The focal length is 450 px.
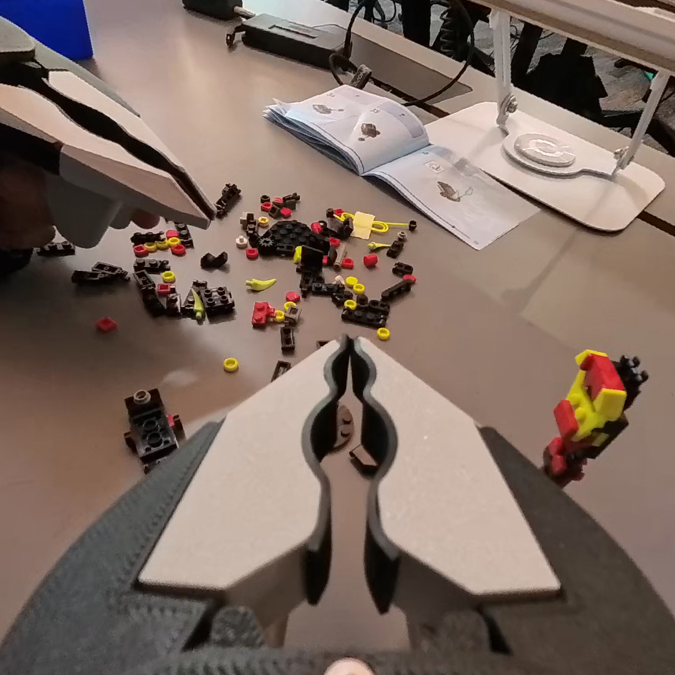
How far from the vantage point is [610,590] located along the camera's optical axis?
59 millimetres

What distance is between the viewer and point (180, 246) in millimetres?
318

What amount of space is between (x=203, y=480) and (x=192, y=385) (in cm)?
17.3

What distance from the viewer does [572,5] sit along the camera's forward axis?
12.85 inches

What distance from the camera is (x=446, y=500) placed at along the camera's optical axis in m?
0.075

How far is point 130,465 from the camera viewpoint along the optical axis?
0.209 m

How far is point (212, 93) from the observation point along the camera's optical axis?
19.62 inches

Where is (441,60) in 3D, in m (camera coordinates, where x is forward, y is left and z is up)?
(0.656, -0.145, 0.375)

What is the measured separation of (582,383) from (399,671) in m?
0.163

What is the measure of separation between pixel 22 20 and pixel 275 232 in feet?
1.164

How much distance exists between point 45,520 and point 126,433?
0.155ft

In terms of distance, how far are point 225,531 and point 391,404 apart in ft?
0.151

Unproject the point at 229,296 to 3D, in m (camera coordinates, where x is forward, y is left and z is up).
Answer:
(0.282, 0.066, 0.022)

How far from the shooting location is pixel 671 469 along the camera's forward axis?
236 millimetres

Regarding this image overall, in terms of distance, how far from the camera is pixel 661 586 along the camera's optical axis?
0.629ft

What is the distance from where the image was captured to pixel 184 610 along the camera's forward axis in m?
0.058

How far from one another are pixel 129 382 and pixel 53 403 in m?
0.036

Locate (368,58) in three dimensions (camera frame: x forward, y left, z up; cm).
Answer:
(62.9, -4.2, 36.1)
